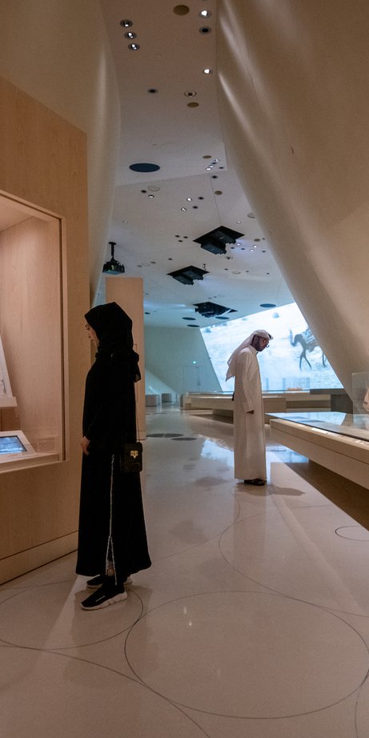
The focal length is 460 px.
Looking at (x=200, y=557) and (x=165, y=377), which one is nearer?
(x=200, y=557)

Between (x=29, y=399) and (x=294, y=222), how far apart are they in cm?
437

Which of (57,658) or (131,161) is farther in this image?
(131,161)

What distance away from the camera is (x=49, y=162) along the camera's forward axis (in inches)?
117

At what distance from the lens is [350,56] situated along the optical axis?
3.21 meters

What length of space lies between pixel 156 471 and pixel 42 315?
3.20 meters

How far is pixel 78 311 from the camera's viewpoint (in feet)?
10.1

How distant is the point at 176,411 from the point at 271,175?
16017 millimetres

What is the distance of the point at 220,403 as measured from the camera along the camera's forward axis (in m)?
14.5

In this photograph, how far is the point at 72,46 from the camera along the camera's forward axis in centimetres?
459

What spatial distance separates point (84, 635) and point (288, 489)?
10.1 ft

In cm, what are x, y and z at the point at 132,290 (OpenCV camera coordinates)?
(-119, -178, 1059)

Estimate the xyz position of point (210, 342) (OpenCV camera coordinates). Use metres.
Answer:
(1.74, -1.79, 31.18)

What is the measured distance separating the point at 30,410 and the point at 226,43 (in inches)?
200

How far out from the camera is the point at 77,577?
8.26 ft

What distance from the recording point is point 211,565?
2.59m

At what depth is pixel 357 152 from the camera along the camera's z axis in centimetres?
366

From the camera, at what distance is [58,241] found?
3.03m

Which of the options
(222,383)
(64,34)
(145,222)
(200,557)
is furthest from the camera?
(222,383)

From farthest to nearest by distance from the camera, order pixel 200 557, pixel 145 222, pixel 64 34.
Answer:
pixel 145 222 → pixel 64 34 → pixel 200 557

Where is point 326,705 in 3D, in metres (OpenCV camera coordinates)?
(0.44, 1.05, 1.39)

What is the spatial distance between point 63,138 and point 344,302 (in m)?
3.80

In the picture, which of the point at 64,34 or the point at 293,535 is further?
the point at 64,34
